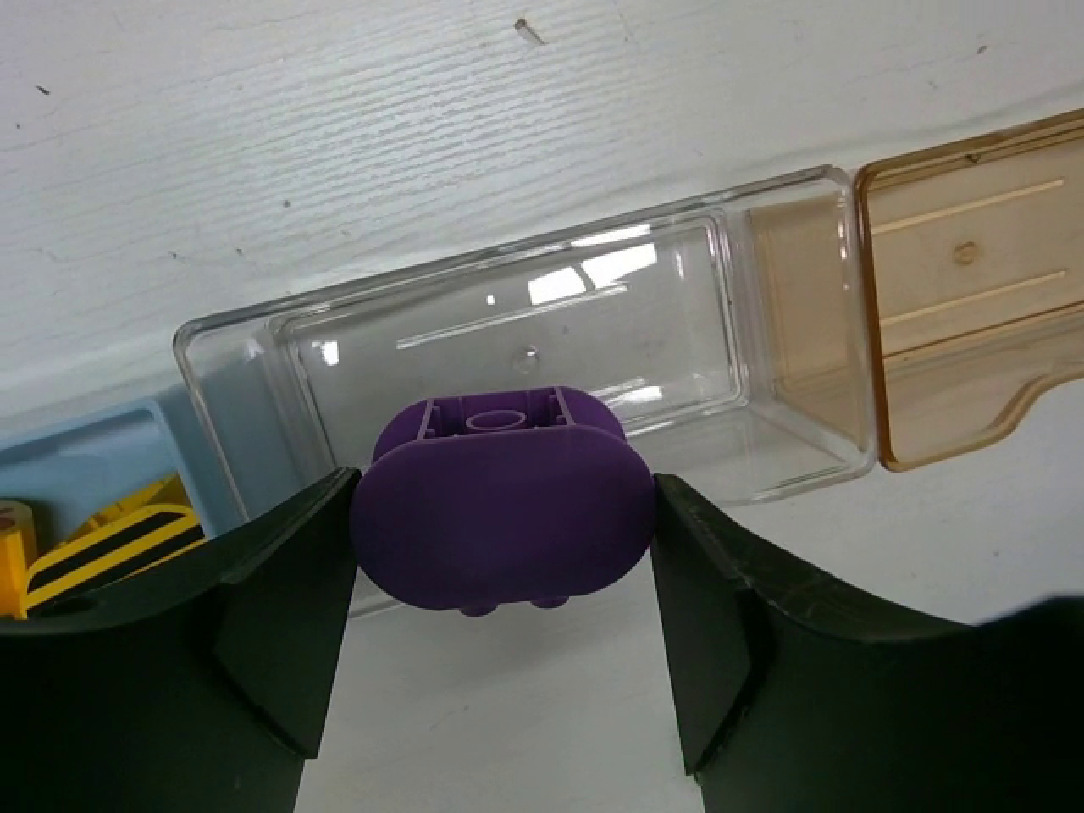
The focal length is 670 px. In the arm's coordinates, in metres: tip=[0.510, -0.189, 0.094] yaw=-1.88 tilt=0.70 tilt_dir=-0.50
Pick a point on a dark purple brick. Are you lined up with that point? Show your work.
Dark purple brick: pixel (508, 500)
Spot straight below the gripper: (505, 487)
Offset right in the picture: about -0.001 m
Offset up in the picture: about 0.003 m
Picture right, in the arm's axes = (cos(yaw), sin(yaw)) = (cos(-1.88), sin(-1.88)) = (-0.304, -0.953)
Picture up, in the arm's axes = (-sin(yaw), cos(yaw)) = (0.953, -0.304)
Move = offset right * picture right + offset up * picture up = -0.001 * (-0.304, -0.953) + 0.003 * (0.953, -0.304) = (0.003, 0.000) m
Goal = tip + move = (0.510, -0.189) + (0.003, 0.000) = (0.513, -0.189) m
Distance to move = sqrt(0.003^2 + 0.000^2) = 0.003 m
Lined up (within 0.02 m)? 0.003 < 0.02, so yes
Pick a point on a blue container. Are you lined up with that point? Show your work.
Blue container: pixel (85, 466)
Spot straight below the gripper: (505, 487)
Offset right in the picture: about -0.124 m
Offset up in the picture: about -0.012 m, after correcting for the viewing angle (in raw pixels, the point is above the landing spot)
Picture right, in the arm's axes = (cos(yaw), sin(yaw)) = (cos(-1.88), sin(-1.88)) = (-0.304, -0.953)
Picture up, in the arm's axes = (-sin(yaw), cos(yaw)) = (0.953, -0.304)
Move = offset right * picture right + offset up * picture up = -0.124 * (-0.304, -0.953) + (-0.012) * (0.953, -0.304) = (0.026, 0.122) m
Goal = tip + move = (0.510, -0.189) + (0.026, 0.122) = (0.536, -0.067) m
Distance to move = sqrt(0.026^2 + 0.122^2) = 0.125 m
Lined up (within 0.02 m)? 0.125 >= 0.02, so no
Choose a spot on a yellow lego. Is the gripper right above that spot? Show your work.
Yellow lego: pixel (94, 551)
Spot straight below the gripper: (505, 487)
Offset right in the picture: about -0.109 m
Offset up in the picture: about -0.029 m
Picture right, in the arm's axes = (cos(yaw), sin(yaw)) = (cos(-1.88), sin(-1.88)) = (-0.304, -0.953)
Picture up, in the arm's axes = (-sin(yaw), cos(yaw)) = (0.953, -0.304)
Move = offset right * picture right + offset up * picture up = -0.109 * (-0.304, -0.953) + (-0.029) * (0.953, -0.304) = (0.005, 0.113) m
Goal = tip + move = (0.510, -0.189) + (0.005, 0.113) = (0.515, -0.076) m
Distance to move = sqrt(0.005^2 + 0.113^2) = 0.113 m
Lined up (within 0.02 m)? 0.113 >= 0.02, so no
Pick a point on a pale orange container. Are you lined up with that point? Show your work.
Pale orange container: pixel (974, 271)
Spot straight below the gripper: (505, 487)
Offset right in the picture: about 0.177 m
Offset up in the picture: about 0.049 m
Picture right, in the arm's axes = (cos(yaw), sin(yaw)) = (cos(-1.88), sin(-1.88)) = (-0.304, -0.953)
Picture up, in the arm's axes = (-sin(yaw), cos(yaw)) = (0.953, -0.304)
Move = offset right * picture right + offset up * picture up = 0.177 * (-0.304, -0.953) + 0.049 * (0.953, -0.304) = (-0.007, -0.184) m
Goal = tip + move = (0.510, -0.189) + (-0.007, -0.184) = (0.503, -0.373) m
Distance to move = sqrt((-0.007)^2 + (-0.184)^2) = 0.184 m
Lined up (within 0.02 m)? 0.184 >= 0.02, so no
